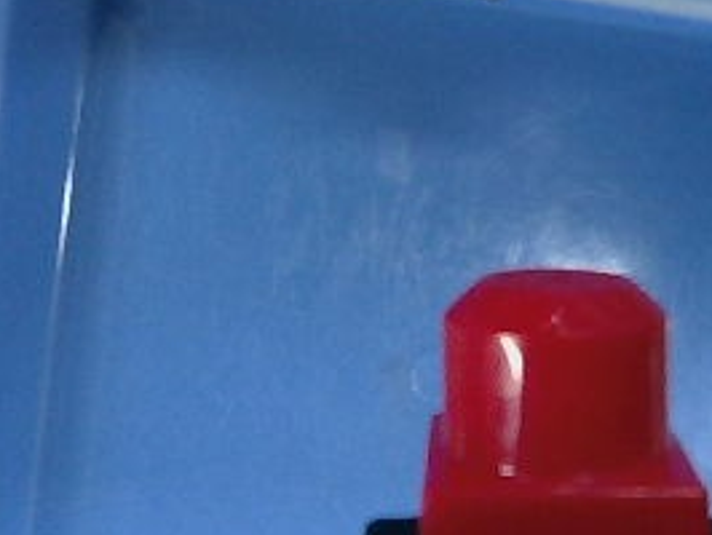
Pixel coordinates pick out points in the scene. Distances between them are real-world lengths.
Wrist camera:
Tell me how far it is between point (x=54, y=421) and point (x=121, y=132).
roughly 8.7cm
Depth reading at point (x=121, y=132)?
roughly 35.7cm
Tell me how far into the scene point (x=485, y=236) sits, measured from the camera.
roughly 35.3cm
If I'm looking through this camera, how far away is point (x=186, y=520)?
roughly 38.0cm
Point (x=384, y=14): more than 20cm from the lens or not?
yes
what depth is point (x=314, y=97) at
roughly 35.0cm
